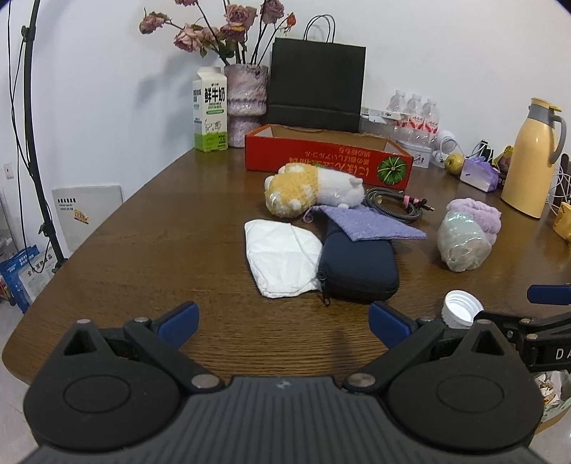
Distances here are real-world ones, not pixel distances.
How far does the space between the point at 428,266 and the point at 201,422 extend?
0.287m

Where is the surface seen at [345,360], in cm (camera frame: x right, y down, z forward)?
(4.3, 8.4, 16.6)

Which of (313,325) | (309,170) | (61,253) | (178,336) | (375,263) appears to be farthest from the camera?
(61,253)

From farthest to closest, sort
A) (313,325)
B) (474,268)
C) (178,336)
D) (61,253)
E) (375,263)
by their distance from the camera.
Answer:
(61,253), (474,268), (375,263), (313,325), (178,336)

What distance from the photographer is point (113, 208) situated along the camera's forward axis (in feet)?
2.995

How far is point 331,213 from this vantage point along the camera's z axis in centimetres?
29.3

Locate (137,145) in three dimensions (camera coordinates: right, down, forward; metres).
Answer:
(-0.522, -0.329, 0.804)

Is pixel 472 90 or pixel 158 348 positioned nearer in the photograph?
pixel 158 348

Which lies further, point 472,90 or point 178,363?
point 472,90

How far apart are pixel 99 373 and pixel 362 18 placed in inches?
38.01

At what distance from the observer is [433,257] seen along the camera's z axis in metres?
0.284

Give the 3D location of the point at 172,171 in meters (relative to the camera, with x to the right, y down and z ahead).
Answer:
(-0.234, -0.139, 0.511)

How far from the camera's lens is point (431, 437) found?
0.116ft

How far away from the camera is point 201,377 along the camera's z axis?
0.060 meters

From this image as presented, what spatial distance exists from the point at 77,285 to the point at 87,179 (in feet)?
3.052

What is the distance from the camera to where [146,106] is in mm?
739

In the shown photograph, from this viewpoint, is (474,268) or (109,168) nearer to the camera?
(474,268)

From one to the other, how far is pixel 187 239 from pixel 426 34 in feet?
3.174

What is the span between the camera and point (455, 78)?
678 mm

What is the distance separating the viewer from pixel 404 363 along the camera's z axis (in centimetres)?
6.6

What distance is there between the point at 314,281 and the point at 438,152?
0.817 meters

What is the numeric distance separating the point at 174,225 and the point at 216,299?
0.150 m

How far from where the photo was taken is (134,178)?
0.868m
